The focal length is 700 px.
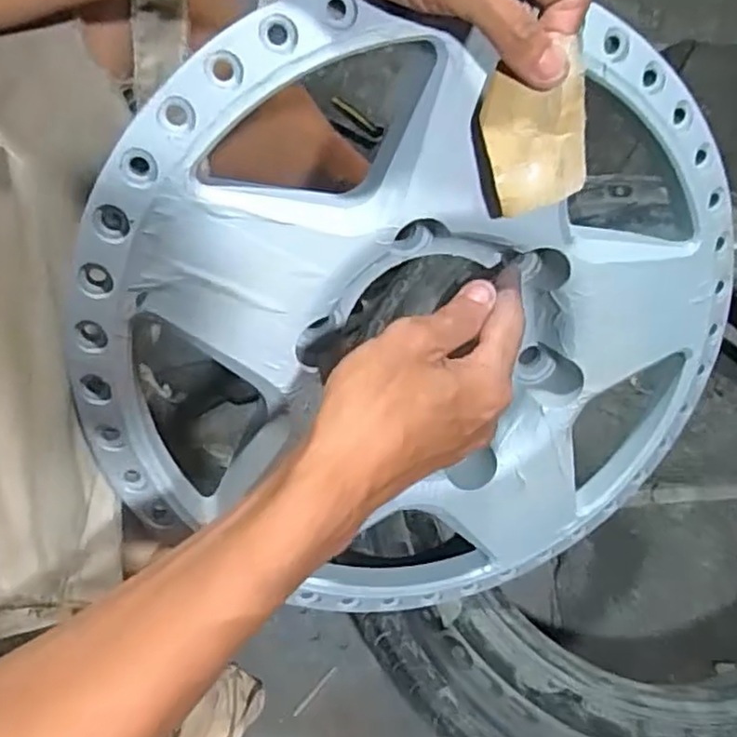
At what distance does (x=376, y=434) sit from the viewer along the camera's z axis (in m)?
0.283

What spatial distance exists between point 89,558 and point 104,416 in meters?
0.076

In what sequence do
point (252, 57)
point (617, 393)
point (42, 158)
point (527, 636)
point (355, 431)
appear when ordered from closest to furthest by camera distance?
point (355, 431) < point (252, 57) < point (42, 158) < point (527, 636) < point (617, 393)

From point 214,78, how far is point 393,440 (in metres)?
0.178

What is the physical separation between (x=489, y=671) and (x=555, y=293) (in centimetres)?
26.1

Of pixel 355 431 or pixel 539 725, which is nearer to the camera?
pixel 355 431

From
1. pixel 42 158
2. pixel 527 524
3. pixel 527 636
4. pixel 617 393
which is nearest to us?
pixel 42 158

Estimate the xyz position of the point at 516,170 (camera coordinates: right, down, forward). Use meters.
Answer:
(0.069, -0.092, 0.321)

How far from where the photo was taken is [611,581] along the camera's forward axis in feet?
2.050

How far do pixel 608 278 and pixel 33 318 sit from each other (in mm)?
296

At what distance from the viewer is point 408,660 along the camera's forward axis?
0.480 metres

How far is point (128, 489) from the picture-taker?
0.393m

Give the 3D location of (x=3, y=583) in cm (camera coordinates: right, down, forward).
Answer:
(-17.2, 10.2, 34.4)

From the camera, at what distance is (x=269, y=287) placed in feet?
1.123

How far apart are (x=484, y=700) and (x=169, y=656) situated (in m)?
0.285

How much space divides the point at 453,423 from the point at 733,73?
86.5 centimetres

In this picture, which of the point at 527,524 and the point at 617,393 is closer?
the point at 527,524

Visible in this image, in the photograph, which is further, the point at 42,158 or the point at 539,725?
the point at 539,725

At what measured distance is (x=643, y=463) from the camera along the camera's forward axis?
465 millimetres

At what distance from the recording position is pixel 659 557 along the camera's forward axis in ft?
2.073

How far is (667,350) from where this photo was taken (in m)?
0.414

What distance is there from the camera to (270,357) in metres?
0.358

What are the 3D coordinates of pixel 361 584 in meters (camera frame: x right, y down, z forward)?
(-0.004, 0.141, 0.454)
